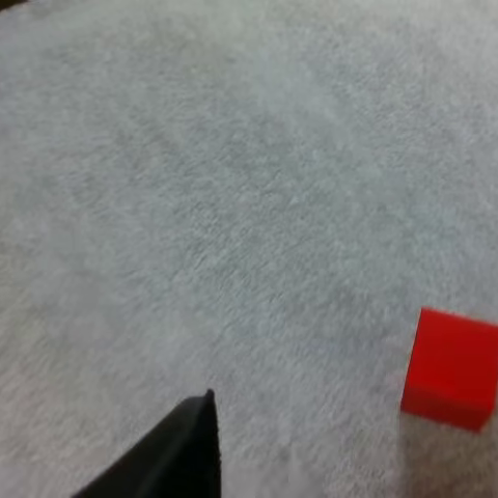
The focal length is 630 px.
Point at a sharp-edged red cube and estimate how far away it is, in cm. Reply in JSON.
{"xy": [453, 367], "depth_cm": 28.0}
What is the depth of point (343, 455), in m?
0.302
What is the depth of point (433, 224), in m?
0.362
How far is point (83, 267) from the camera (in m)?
0.354
